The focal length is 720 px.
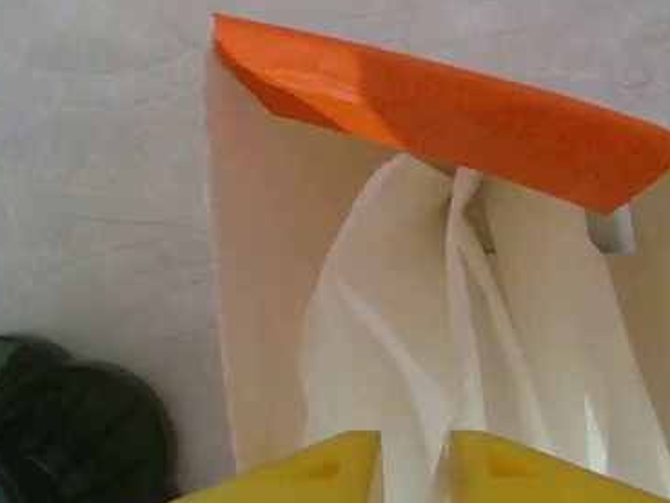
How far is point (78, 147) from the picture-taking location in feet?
0.710

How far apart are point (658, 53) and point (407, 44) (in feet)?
0.234

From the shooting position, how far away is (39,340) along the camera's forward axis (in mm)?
212

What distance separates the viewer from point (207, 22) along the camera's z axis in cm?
21.1

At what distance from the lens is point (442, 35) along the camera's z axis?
20.0cm

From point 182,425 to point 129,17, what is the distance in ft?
0.396

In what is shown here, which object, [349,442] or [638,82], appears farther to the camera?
[638,82]

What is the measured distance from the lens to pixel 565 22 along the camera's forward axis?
0.639 ft

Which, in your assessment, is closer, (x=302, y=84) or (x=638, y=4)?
(x=302, y=84)

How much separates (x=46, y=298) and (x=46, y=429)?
3.7 centimetres

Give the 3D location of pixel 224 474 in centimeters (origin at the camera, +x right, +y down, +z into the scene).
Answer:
(-3.1, 6.3, 21.0)

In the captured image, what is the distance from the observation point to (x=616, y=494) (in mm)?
71

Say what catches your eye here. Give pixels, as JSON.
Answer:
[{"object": "coffee filters", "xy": [376, 289]}]

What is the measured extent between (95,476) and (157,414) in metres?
0.023

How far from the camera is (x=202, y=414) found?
0.211 meters

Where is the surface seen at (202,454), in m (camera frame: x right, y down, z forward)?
(-0.037, 0.057, 0.210)

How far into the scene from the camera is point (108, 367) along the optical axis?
0.675 ft

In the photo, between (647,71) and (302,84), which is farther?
(647,71)
